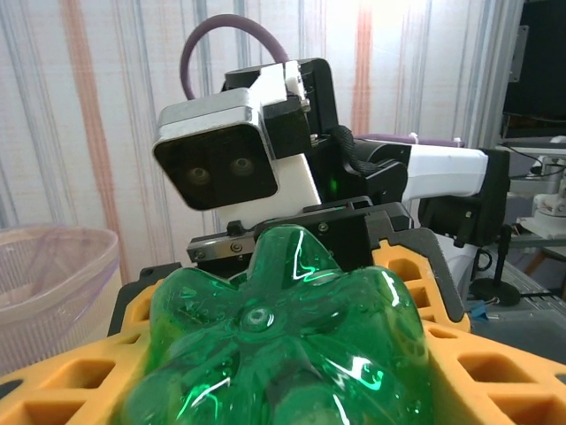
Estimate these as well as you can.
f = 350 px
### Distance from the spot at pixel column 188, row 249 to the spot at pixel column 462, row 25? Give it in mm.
709

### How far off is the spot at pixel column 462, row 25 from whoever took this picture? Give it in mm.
640

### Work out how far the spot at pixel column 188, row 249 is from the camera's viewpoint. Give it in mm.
175

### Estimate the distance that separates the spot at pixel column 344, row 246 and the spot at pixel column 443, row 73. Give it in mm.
654

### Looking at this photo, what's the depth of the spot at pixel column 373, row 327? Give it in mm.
61

